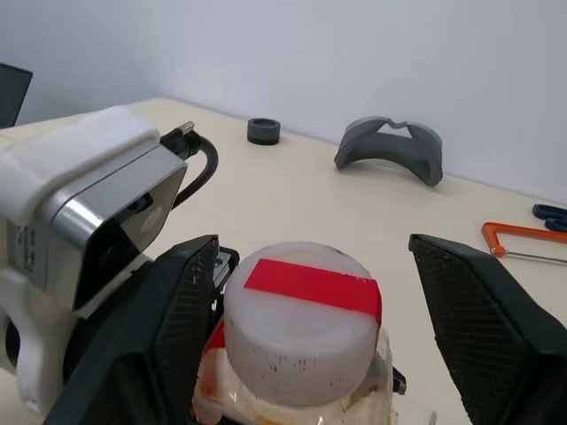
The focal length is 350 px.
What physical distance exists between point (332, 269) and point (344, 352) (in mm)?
23

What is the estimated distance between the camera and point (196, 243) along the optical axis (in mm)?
94

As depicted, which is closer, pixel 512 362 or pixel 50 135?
pixel 512 362

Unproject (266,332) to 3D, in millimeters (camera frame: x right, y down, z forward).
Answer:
(-3, 25, 73)

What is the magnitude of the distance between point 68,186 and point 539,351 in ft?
0.342

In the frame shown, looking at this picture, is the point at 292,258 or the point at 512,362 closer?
the point at 512,362

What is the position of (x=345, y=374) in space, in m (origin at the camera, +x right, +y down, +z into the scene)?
(0.017, 0.042, 0.092)

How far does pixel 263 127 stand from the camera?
679 mm

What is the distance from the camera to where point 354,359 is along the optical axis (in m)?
0.093

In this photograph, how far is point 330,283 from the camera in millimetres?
91

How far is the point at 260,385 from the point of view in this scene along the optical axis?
80 mm

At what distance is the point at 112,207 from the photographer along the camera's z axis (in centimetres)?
9.0

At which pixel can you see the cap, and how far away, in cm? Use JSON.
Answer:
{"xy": [302, 306], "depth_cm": 8.1}

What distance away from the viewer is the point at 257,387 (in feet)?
0.266

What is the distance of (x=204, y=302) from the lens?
0.300 feet

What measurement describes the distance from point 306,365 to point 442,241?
4.7cm

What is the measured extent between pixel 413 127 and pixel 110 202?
58.7cm

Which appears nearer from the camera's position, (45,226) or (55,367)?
(45,226)
